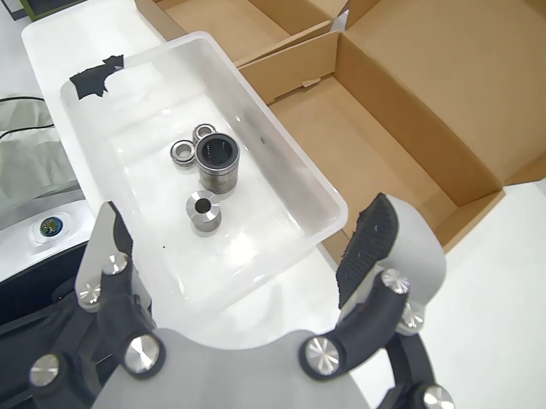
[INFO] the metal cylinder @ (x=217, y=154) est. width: 5 centimetres
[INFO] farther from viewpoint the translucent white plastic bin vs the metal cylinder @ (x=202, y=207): the translucent white plastic bin
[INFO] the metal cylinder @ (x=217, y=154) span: 8 centimetres
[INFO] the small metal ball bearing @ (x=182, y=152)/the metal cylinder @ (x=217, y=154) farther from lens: the small metal ball bearing
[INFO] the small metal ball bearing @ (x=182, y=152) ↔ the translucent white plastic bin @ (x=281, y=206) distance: 16 centimetres
